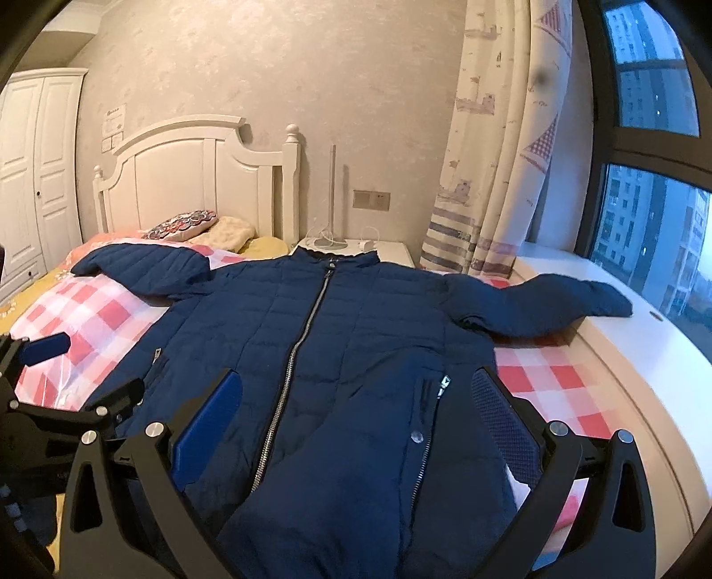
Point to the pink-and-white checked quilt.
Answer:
(94, 325)

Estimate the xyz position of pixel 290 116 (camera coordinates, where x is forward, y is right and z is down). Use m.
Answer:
(1.077, -0.318, -0.844)

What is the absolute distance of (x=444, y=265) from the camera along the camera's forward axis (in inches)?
40.37

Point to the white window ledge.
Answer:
(623, 339)

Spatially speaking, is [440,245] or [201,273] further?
[440,245]

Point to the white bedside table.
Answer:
[392, 249]

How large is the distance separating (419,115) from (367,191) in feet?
1.491

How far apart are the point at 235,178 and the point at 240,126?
0.271 meters

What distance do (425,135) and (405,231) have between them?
0.494 m

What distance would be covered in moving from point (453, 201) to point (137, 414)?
107.2cm

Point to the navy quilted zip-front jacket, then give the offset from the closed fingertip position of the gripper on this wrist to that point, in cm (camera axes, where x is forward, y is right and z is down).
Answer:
(338, 356), offset (20.4, -2.5, 4.0)

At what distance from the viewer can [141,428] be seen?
19.9 centimetres

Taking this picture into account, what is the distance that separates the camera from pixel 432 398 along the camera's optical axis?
0.274m

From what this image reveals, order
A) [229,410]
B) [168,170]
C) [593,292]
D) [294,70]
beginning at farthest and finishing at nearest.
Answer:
[168,170]
[294,70]
[593,292]
[229,410]

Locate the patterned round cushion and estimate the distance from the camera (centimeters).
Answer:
(183, 224), 96.9 centimeters

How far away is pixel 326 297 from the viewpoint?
0.481m

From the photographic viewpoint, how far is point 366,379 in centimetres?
28.7

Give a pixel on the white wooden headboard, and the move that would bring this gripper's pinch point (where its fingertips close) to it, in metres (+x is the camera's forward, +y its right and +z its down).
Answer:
(196, 177), offset (1.043, -0.852, -0.652)

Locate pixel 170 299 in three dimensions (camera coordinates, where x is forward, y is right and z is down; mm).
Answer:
(454, -373, 10)

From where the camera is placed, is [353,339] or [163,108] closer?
[353,339]

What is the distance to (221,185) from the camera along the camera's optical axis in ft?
3.928

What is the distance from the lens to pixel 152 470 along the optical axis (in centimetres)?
4.4

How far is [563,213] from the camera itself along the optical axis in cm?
75.0
